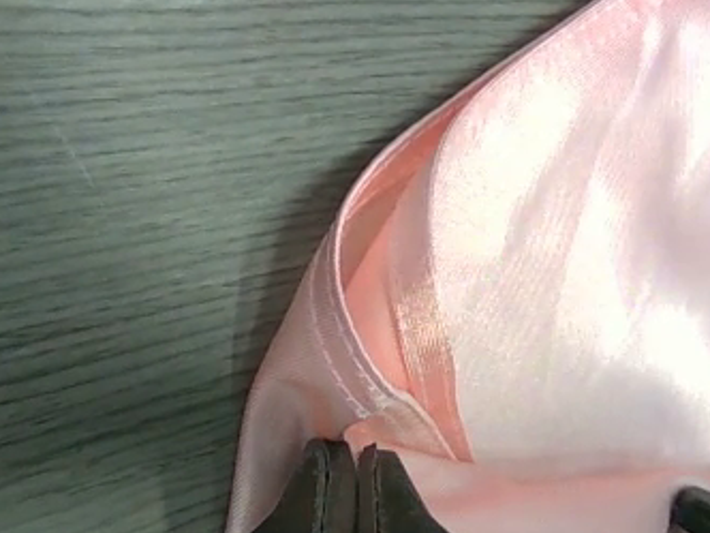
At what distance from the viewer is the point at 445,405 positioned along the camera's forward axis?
0.17m

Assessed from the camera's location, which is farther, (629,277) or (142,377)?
(629,277)

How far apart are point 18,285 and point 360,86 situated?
0.06 m

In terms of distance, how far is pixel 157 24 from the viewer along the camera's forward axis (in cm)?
11.2

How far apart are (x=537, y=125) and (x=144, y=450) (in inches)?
3.60

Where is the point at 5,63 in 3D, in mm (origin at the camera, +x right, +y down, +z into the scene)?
(-41, -24, 102)

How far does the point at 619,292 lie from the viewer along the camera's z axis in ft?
0.62

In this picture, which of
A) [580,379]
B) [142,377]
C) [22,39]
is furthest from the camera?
[580,379]

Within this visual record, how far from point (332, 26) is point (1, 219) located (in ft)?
0.18

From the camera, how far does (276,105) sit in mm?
126

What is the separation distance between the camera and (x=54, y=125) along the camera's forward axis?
10.8 centimetres

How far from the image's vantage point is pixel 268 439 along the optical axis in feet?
0.46

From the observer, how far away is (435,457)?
16.9cm

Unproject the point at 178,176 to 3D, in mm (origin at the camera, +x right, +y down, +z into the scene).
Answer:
(-25, -12, 120)

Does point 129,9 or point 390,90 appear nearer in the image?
point 129,9

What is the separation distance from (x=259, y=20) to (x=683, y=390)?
151 millimetres

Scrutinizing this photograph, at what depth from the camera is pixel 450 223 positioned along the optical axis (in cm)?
15.3

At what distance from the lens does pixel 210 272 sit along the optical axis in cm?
12.8

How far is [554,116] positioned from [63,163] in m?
0.09

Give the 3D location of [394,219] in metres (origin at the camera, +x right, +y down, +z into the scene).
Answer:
(0.007, -0.008, 0.146)

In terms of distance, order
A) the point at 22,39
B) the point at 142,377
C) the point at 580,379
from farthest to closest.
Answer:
1. the point at 580,379
2. the point at 142,377
3. the point at 22,39

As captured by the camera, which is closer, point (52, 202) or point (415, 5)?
point (52, 202)
